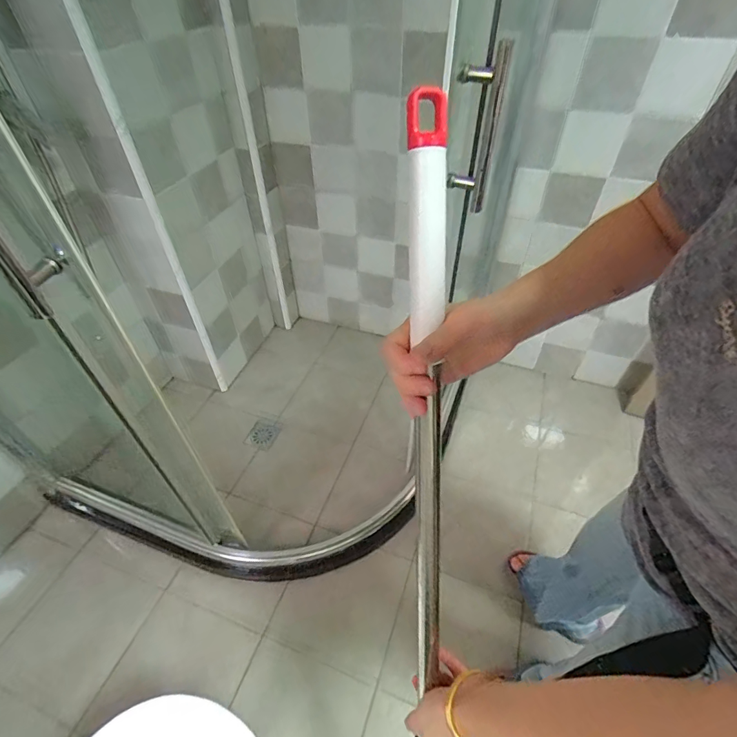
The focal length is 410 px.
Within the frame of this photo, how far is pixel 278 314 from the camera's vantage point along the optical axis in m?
2.075

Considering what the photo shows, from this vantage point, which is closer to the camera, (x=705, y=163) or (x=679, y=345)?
(x=679, y=345)

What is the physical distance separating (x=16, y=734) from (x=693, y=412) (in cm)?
151.8

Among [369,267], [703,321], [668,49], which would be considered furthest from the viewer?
[369,267]

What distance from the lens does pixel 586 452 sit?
1.512 meters

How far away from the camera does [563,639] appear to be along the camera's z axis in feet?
3.410

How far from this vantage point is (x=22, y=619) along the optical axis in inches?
44.82

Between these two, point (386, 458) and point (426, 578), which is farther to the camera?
point (386, 458)

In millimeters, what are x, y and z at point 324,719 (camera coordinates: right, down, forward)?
(-103, 816, 948)

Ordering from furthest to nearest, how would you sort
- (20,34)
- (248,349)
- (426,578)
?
(248,349) > (20,34) > (426,578)

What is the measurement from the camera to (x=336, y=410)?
1.700 metres

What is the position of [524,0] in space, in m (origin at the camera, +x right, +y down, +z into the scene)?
(0.373, -0.880, 0.975)

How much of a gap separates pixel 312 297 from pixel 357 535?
4.186ft

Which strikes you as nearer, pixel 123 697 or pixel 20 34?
pixel 20 34

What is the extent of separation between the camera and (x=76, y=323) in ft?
4.236

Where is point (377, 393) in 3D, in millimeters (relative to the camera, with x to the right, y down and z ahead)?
(40, 106, 1745)

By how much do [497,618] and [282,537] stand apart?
0.653 m

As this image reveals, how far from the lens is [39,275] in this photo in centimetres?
48.1

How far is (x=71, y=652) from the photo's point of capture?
1100 mm

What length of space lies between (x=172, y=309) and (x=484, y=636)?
149.4 centimetres

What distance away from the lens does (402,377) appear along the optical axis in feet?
0.988

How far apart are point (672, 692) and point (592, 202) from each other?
1.326 metres

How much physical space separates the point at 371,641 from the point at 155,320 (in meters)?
1.318
